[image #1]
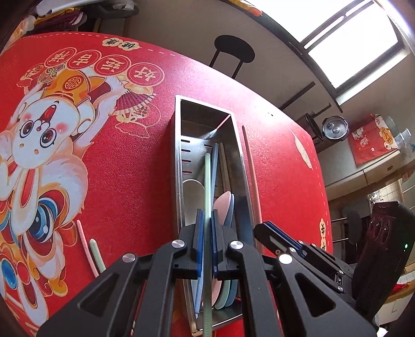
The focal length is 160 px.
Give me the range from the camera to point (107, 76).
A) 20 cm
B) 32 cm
A
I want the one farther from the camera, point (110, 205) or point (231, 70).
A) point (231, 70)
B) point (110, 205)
A
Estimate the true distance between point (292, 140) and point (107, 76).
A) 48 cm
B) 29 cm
A
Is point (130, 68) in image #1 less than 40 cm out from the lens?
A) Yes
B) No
A
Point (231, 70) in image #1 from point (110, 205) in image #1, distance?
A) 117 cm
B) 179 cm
A
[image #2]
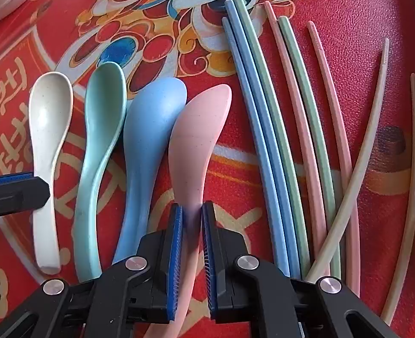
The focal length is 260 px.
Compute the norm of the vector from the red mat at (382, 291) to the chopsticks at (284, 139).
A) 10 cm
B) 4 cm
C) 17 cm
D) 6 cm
A
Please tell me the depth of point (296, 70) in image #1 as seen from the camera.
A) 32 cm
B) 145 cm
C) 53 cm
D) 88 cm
D
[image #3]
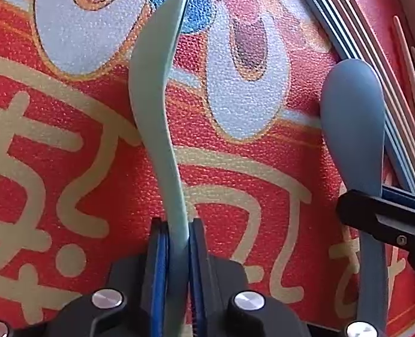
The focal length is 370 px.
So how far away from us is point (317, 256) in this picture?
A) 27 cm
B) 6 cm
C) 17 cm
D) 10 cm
C
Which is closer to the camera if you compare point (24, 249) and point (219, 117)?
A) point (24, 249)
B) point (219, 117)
A
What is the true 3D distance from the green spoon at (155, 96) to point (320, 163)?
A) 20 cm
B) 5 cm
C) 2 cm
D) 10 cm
D
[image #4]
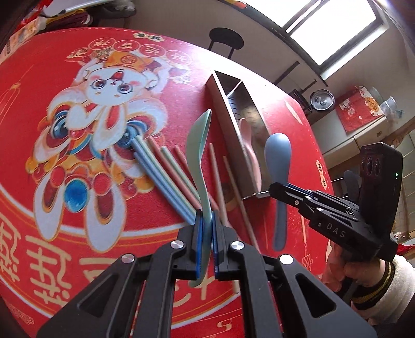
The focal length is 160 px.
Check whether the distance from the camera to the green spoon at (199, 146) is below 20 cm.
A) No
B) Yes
B
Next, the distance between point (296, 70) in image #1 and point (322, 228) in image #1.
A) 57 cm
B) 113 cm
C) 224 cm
B
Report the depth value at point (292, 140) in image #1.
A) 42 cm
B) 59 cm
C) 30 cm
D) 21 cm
A
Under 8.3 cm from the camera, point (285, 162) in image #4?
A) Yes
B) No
B
